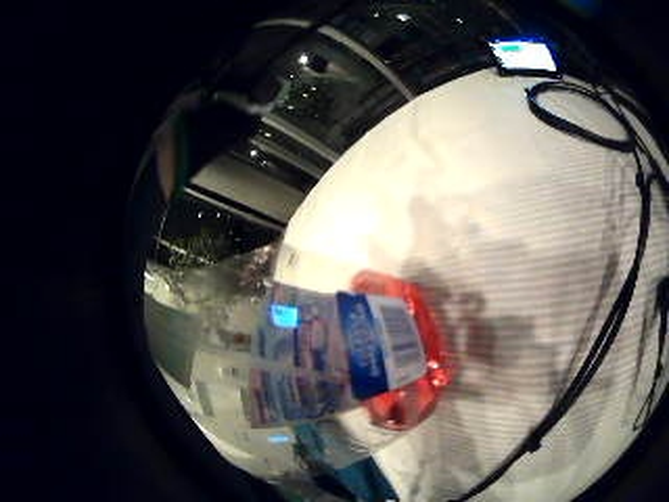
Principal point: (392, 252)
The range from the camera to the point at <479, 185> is 139 millimeters.
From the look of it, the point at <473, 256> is 127 millimeters from the camera.
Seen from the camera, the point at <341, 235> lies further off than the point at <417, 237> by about 101 millimeters.
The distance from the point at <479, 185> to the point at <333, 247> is 234 millimeters.
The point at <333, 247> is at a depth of 277 millimeters.
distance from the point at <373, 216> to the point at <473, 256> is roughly 146 millimeters
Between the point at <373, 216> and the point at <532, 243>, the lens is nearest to the point at <532, 243>.
